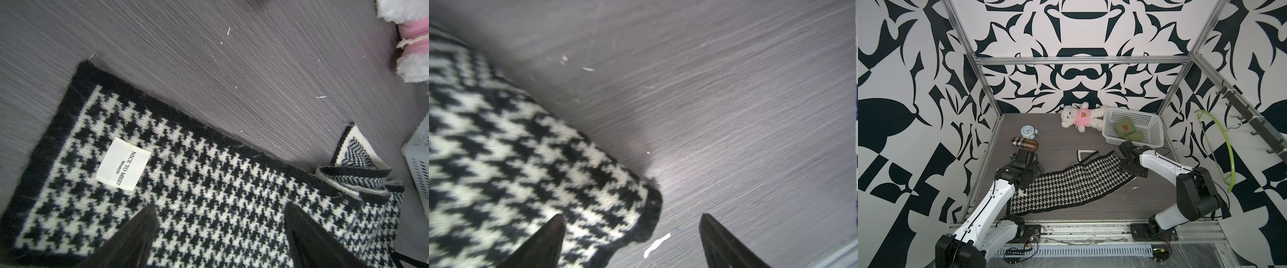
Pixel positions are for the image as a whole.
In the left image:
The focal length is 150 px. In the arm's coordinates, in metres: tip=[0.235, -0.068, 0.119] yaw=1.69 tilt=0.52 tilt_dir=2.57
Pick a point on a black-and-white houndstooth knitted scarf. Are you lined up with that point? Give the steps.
Black-and-white houndstooth knitted scarf: pixel (209, 185)
Going straight down, the gripper lands at: (189, 165)
Offset right in the picture ≈ 0.026 m
Offset up in the picture ≈ -0.029 m
Picture right, in the arm's axes = (cos(yaw), sin(yaw)) = (cos(1.69), sin(1.69)) = (-0.119, 0.993)
Picture up, in the arm's axes = (-sin(yaw), cos(yaw)) = (-0.993, -0.119)
Move = offset right × picture right + offset up × picture up = 0.026 × (-0.119, 0.993) + (-0.029) × (-0.993, -0.119) = (0.026, 0.029) m
Goal = tip + move = (0.235, -0.068) + (0.026, 0.029) = (0.261, -0.039) m
Distance to move = √(0.026² + 0.029²) = 0.039 m
Lined up (within 0.02 m)? 0.039 ≥ 0.02, so no
